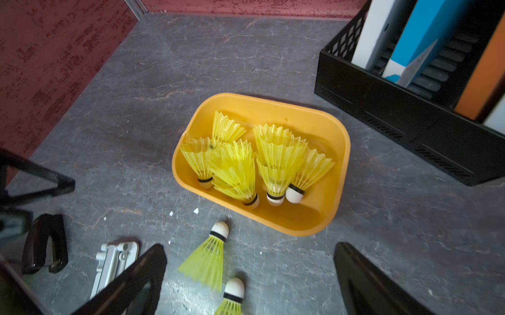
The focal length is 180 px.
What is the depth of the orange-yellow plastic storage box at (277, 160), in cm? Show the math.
Physical span ≈ 24.5 cm
Opposite edges: (190, 122), (342, 189)
Span in the image = sqrt((342 - 190)^2 + (189 - 122)^2) = 166 px
Depth = focal length * physical span / span in the image = 180 * 24.5 / 166 = 26.6 cm
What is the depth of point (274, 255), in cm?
25.9
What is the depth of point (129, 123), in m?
0.43
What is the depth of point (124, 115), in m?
0.45
